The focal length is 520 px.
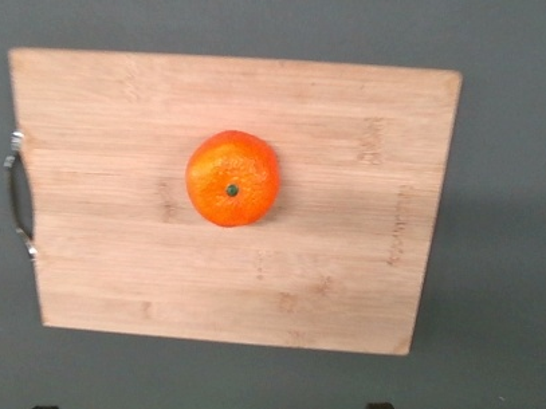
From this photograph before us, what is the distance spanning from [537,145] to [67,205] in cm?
37.5

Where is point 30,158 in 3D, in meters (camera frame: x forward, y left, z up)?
(0.413, 0.196, 0.037)

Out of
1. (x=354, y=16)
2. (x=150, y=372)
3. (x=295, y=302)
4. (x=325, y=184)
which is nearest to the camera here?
(x=354, y=16)

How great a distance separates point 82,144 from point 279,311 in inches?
8.45

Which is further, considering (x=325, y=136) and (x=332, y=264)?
(x=332, y=264)

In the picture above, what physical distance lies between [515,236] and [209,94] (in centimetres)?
27.0

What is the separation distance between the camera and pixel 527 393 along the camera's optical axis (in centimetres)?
47.6

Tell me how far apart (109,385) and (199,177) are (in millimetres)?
256

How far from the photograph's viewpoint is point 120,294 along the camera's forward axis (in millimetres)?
449

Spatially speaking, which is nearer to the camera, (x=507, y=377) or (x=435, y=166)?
(x=435, y=166)

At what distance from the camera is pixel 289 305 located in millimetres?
447

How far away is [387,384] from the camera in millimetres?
477

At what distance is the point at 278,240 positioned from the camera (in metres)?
0.428

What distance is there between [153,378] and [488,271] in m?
0.318

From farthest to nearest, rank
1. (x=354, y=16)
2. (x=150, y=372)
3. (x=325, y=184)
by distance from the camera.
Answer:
1. (x=150, y=372)
2. (x=325, y=184)
3. (x=354, y=16)

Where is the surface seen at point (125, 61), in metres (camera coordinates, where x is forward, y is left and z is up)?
(0.388, 0.110, 0.106)

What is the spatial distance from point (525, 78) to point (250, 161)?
21.3 cm

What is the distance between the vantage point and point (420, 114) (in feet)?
1.291

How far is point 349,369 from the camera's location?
0.474 meters

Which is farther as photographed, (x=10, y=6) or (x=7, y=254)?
(x=7, y=254)

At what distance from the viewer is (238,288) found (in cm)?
44.4

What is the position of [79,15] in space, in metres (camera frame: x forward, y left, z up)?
(0.387, 0.143, 0.140)

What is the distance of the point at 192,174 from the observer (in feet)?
1.187
